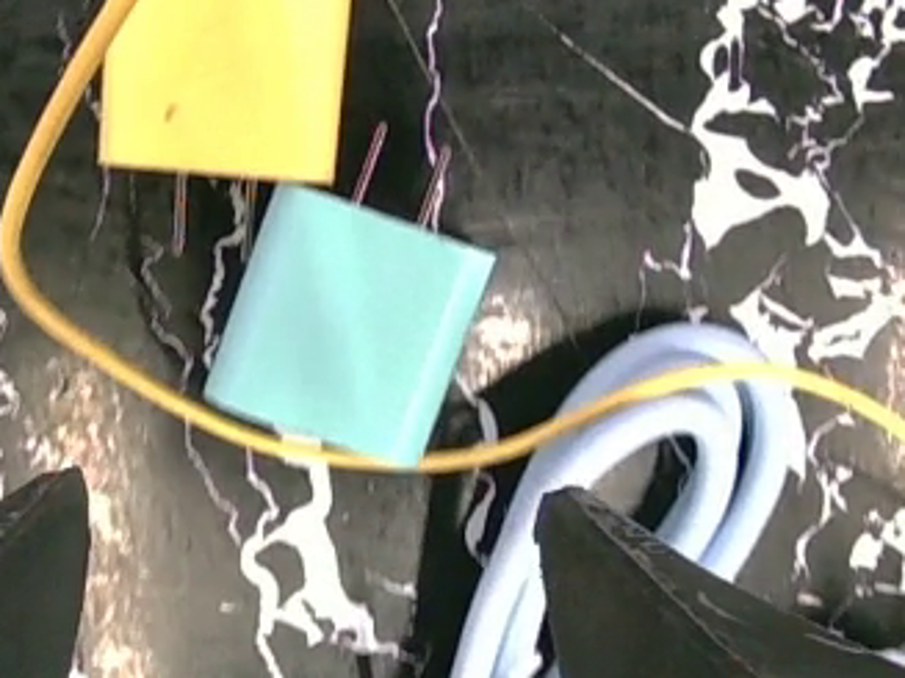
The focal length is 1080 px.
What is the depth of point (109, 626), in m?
0.23
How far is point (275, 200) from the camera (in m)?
0.19
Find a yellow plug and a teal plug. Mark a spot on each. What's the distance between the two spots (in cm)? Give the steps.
Yellow plug: at (228, 62), depth ≈ 18.2 cm
Teal plug: at (358, 303), depth ≈ 19.5 cm
Offset in the image plane ≈ 4.6 cm
Depth offset = 19.5 - 18.2 = 1.3 cm
Distance = √(offset in the image plane² + depth offset²) = √(4.6² + 1.3²) = 4.8 cm
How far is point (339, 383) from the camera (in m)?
0.20
